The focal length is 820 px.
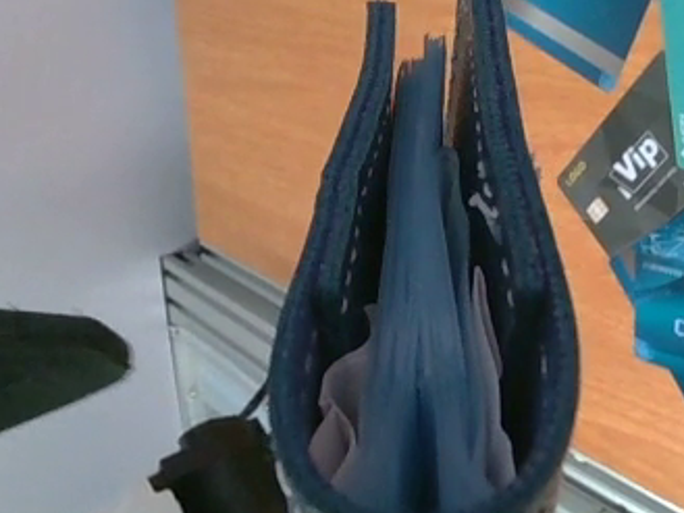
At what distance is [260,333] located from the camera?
2.233 ft

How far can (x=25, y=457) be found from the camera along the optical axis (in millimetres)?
784

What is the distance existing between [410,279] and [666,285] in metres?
0.318

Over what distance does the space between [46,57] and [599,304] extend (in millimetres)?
502

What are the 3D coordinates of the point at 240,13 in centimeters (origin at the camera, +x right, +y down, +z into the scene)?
(-7.1, -17.2, 58.9)

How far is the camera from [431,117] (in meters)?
0.080

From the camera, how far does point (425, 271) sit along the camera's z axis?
6.5 cm

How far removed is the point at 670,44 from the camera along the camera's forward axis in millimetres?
322

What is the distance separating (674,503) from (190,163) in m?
0.549

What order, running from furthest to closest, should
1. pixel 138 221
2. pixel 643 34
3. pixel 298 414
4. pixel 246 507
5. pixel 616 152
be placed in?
pixel 138 221, pixel 246 507, pixel 616 152, pixel 643 34, pixel 298 414

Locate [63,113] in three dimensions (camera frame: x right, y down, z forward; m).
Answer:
(-0.230, -0.119, 0.705)

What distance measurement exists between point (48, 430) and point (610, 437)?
567mm

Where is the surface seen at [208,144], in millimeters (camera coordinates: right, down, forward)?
(-107, -91, 681)

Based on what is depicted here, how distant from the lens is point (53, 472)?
2.635 ft

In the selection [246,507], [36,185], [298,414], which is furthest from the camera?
[36,185]

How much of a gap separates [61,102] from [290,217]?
238mm

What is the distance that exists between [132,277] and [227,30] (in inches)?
11.18

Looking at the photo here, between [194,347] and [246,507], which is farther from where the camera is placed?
[194,347]

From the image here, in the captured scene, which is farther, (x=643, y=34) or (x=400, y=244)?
(x=643, y=34)

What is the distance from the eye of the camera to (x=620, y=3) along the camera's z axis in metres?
0.339

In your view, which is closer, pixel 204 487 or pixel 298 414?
pixel 298 414

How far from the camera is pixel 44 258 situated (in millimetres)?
737

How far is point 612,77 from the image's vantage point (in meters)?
0.351
